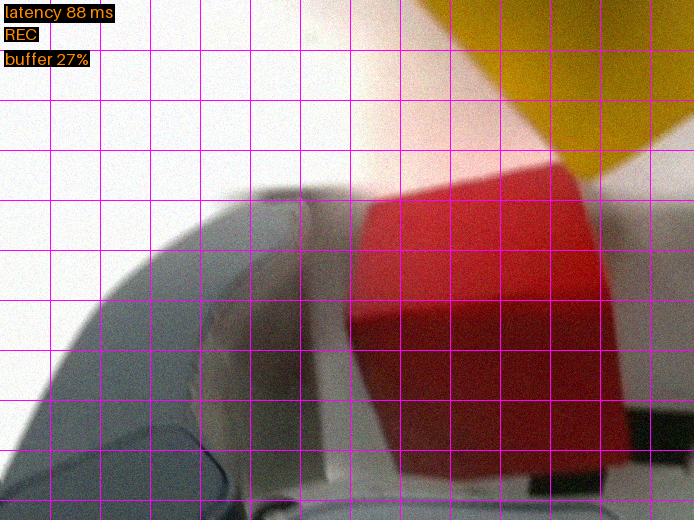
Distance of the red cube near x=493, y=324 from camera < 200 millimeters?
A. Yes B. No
A

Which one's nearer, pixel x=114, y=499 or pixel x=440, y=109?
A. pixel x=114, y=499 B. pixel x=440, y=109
A

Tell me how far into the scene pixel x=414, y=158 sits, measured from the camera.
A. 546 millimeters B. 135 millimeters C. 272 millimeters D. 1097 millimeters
B

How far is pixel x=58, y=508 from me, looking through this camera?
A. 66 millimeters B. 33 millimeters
A

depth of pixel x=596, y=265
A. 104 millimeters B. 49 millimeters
A

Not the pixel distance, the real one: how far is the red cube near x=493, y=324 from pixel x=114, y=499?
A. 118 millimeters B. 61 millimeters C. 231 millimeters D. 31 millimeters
B

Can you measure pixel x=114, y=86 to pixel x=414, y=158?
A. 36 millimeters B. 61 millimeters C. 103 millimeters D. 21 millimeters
B

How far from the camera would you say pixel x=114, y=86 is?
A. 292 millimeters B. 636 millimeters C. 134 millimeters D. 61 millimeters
C

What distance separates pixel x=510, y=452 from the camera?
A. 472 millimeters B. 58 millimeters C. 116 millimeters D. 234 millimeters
C

